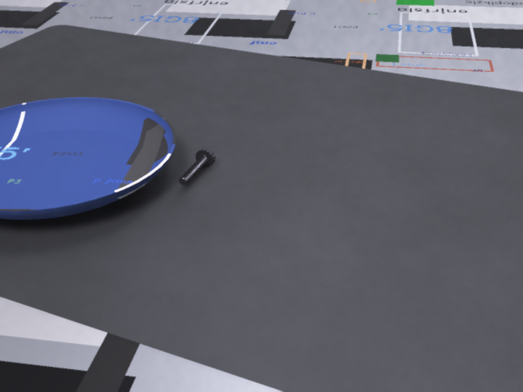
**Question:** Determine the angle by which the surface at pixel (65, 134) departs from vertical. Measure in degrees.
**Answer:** 90

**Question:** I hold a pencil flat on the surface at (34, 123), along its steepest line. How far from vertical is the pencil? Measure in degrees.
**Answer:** 56

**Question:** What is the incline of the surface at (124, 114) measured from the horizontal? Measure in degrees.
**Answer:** 45

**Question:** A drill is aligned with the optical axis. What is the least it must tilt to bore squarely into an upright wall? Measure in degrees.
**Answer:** 31

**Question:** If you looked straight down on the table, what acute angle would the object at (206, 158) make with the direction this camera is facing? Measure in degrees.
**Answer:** 22

